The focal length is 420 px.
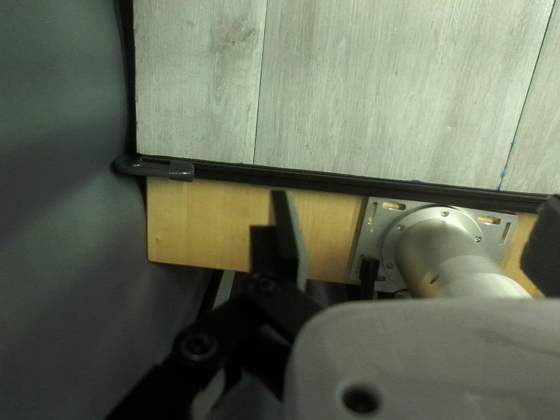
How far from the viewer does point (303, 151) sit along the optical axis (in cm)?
53.6

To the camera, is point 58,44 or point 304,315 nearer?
point 304,315

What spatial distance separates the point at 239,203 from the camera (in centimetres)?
56.3

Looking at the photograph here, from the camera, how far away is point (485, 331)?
79 millimetres

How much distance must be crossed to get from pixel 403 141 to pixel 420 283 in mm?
174

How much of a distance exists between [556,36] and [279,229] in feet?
1.678

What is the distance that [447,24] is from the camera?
1.587 ft

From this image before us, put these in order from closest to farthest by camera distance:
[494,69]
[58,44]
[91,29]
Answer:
[58,44]
[91,29]
[494,69]

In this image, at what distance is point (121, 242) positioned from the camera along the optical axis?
0.516 meters

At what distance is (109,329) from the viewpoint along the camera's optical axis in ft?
1.572

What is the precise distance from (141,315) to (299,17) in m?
0.429

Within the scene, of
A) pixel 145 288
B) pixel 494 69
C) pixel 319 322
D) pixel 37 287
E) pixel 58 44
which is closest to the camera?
pixel 319 322

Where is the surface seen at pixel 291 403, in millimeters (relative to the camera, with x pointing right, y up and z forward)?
(2, -32, 70)

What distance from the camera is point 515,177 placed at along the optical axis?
0.541 metres

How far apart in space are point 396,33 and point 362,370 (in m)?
0.488

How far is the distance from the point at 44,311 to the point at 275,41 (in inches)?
14.94

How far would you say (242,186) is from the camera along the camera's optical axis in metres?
0.554

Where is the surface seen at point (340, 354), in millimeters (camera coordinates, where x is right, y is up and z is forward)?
(10, -25, 74)

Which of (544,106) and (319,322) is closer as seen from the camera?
(319,322)

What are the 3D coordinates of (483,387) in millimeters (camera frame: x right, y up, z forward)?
(32, -28, 69)

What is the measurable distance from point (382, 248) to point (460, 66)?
239 mm

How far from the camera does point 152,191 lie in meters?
0.559
